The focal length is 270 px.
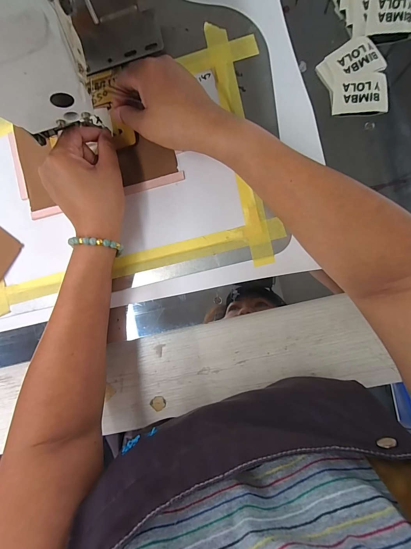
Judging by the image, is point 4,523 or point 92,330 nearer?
point 4,523

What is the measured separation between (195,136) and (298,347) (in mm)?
257

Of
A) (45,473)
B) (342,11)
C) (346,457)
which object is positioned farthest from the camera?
(342,11)

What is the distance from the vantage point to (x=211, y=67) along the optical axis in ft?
1.043

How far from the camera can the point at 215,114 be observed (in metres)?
0.252

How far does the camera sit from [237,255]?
314mm

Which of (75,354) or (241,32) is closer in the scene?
(75,354)

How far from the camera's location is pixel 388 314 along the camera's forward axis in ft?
0.781

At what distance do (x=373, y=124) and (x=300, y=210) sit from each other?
15.1cm

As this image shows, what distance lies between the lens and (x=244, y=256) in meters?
0.312

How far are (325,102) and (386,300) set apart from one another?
22.5 cm

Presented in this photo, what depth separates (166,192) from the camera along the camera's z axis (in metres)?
0.324

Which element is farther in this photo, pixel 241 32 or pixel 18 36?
pixel 241 32

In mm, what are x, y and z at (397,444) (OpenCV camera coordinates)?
(128, 113, 181)

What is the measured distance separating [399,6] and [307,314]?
34.2 centimetres

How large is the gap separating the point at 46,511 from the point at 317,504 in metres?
0.198

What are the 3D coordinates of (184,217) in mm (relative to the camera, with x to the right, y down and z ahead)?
(-26, -69, 328)

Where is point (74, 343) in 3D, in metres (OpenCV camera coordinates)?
(-0.132, 0.070, 0.275)

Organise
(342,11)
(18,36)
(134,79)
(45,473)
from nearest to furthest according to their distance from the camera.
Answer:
(18,36) < (45,473) < (134,79) < (342,11)

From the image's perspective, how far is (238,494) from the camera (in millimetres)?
188

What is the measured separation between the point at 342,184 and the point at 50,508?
0.354 meters

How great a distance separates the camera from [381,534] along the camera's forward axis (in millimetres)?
154

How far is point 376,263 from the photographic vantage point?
231mm
